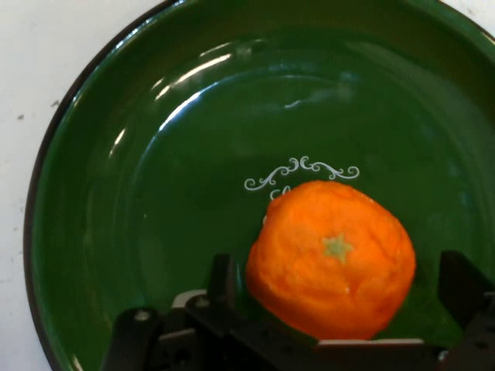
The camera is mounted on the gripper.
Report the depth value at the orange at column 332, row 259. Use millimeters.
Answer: Looks like 165 mm.
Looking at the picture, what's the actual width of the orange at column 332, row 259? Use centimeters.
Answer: It measures about 5.7 cm.
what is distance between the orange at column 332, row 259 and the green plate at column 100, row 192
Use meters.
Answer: roughly 0.111 m
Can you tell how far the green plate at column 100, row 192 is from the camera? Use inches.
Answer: Around 8.4 in.
